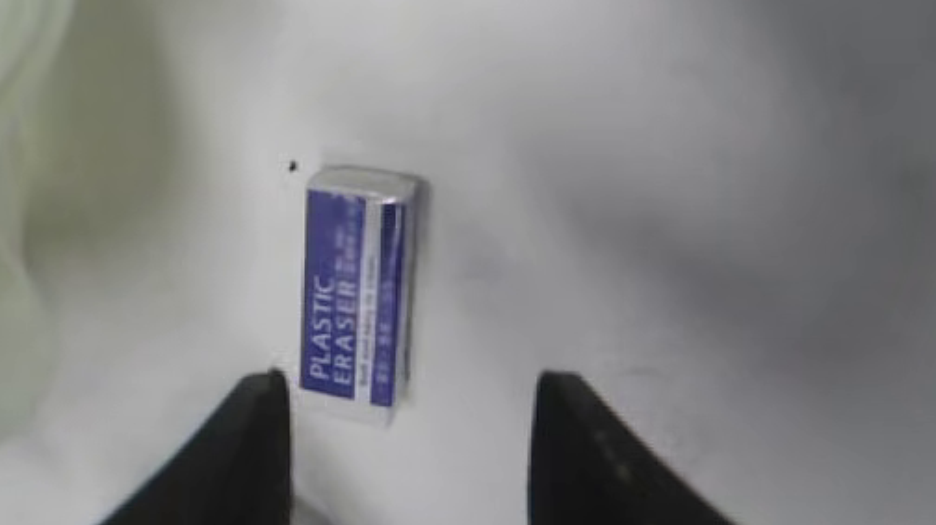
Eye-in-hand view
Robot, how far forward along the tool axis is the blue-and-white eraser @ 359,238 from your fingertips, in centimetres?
6.6
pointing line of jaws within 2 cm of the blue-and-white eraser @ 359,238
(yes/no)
Yes
